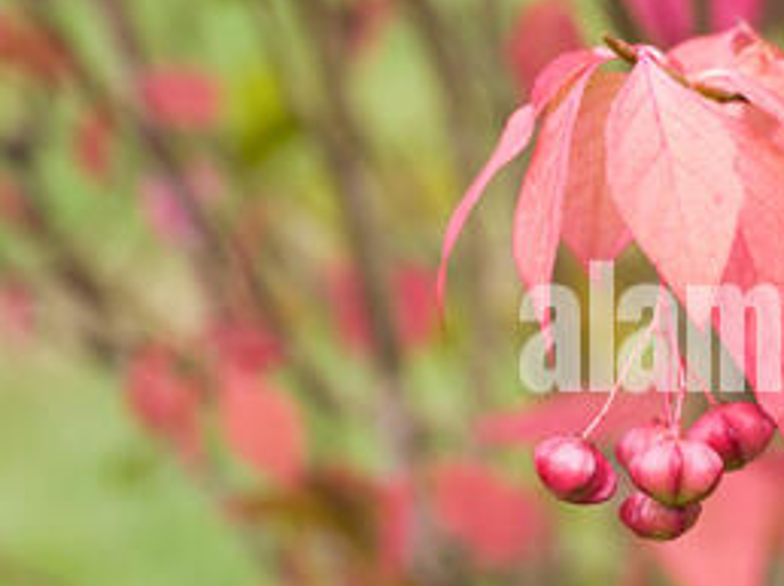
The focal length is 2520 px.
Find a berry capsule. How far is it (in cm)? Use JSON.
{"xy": [733, 432], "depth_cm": 33.5}
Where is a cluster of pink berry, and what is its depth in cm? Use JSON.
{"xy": [657, 466], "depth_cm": 32.5}
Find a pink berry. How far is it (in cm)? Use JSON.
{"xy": [676, 472], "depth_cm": 32.5}
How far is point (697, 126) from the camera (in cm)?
31.2
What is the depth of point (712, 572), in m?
0.490
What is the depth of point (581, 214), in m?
0.343
